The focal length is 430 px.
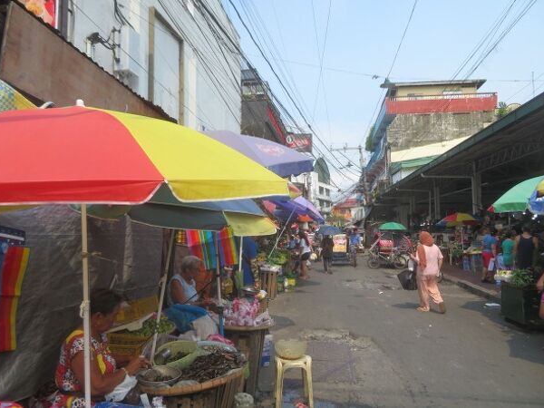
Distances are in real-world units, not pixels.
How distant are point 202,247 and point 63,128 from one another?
4884 millimetres

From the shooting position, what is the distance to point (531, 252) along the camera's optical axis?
9086 mm

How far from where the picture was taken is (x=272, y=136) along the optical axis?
2523cm

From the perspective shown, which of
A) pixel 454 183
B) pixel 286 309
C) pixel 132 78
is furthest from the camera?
pixel 454 183

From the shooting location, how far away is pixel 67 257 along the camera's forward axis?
3.76 m

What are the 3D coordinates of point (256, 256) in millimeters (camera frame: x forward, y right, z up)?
(10361, -380, -1251)

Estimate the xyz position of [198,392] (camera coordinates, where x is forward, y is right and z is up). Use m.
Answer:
(3.01, -0.52, -1.31)

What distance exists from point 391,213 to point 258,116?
81.6ft

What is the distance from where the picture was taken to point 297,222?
17.0 metres

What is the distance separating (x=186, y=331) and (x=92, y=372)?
1.75 meters

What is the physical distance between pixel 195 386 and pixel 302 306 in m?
7.45

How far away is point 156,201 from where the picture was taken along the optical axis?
3438mm

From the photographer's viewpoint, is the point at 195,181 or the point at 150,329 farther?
the point at 150,329

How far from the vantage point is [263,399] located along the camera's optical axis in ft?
15.4

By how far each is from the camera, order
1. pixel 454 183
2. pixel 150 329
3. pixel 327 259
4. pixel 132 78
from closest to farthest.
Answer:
pixel 150 329 → pixel 132 78 → pixel 327 259 → pixel 454 183

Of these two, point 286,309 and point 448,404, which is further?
point 286,309

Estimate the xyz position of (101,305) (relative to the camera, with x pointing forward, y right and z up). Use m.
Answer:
(3.11, -1.23, -0.73)

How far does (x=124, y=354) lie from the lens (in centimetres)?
389

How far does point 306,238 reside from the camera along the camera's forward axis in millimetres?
15511

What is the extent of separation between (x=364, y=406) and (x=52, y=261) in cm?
336

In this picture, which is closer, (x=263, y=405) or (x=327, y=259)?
(x=263, y=405)

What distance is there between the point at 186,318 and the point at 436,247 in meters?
6.54

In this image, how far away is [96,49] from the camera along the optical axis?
655 cm
